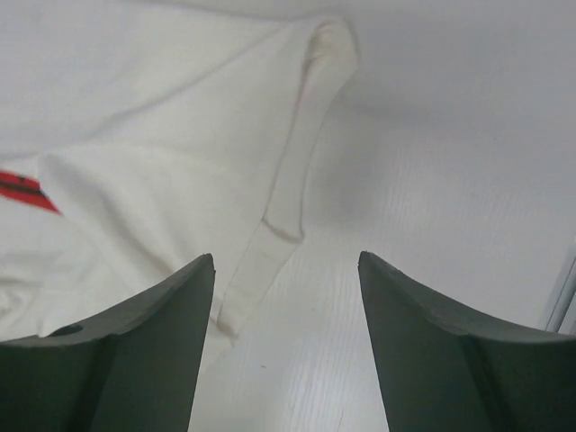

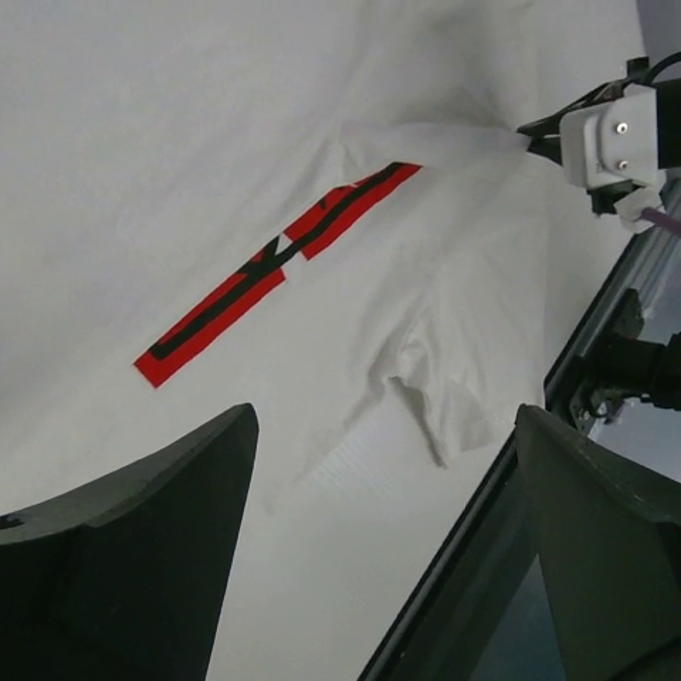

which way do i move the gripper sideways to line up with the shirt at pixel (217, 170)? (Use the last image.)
left
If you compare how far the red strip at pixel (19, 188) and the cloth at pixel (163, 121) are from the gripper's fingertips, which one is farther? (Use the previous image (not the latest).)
the red strip
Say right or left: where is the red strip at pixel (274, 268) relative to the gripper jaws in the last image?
left
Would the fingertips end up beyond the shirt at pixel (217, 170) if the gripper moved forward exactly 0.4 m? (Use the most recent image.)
yep
